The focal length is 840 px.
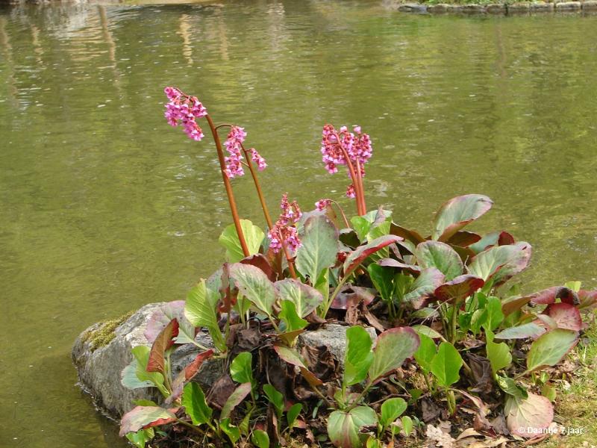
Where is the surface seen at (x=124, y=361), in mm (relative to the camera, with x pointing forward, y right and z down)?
(3654, -754, 598)

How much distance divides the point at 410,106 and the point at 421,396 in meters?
6.67

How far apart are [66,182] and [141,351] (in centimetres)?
460

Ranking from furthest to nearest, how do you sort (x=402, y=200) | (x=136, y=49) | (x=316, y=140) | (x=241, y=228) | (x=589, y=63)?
(x=136, y=49) → (x=589, y=63) → (x=316, y=140) → (x=402, y=200) → (x=241, y=228)

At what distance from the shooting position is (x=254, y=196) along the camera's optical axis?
6.66 metres

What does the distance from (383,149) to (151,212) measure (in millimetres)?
2376

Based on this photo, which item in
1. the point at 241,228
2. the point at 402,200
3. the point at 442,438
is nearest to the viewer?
the point at 442,438

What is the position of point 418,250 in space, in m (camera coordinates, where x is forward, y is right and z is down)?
(3.34, 0.48, 0.11)

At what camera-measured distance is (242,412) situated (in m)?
3.17

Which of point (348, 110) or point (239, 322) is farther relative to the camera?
point (348, 110)

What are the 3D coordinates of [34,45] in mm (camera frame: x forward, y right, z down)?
(16562, -5194, -3519)

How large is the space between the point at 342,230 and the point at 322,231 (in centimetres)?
42

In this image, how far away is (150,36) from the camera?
17.1 metres

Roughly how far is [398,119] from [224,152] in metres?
1.86

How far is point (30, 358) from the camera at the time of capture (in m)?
4.34

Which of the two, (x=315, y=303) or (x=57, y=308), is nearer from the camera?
(x=315, y=303)

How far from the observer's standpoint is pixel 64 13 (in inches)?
888

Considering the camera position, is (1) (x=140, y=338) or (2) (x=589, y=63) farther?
(2) (x=589, y=63)

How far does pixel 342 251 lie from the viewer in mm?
3594

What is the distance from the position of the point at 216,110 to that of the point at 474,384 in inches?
280

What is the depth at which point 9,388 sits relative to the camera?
159 inches

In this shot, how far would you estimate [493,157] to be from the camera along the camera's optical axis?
7.32 m

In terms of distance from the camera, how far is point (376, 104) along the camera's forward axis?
31.6ft
